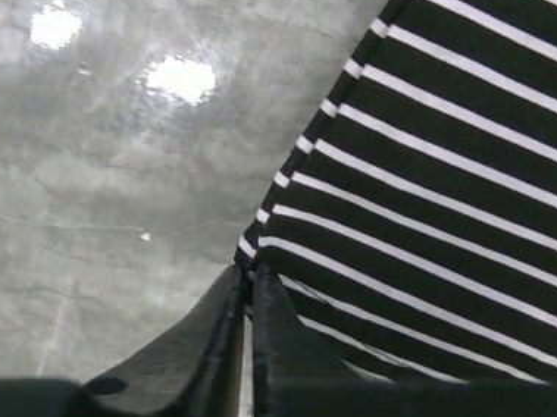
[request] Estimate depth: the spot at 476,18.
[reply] 12.0 cm.
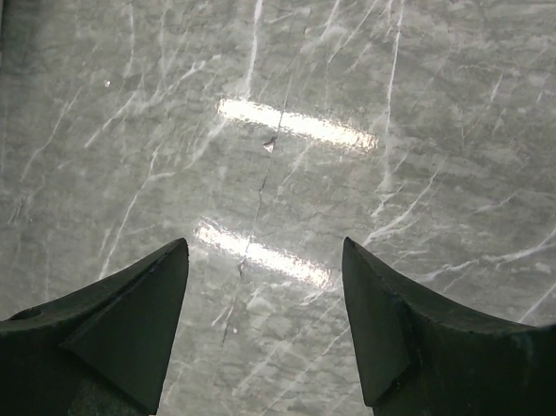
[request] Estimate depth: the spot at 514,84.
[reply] 22.7 cm.
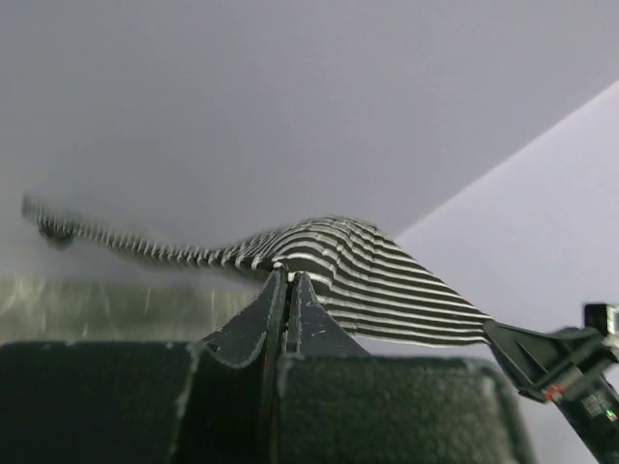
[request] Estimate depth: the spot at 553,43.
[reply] 58.8 cm.
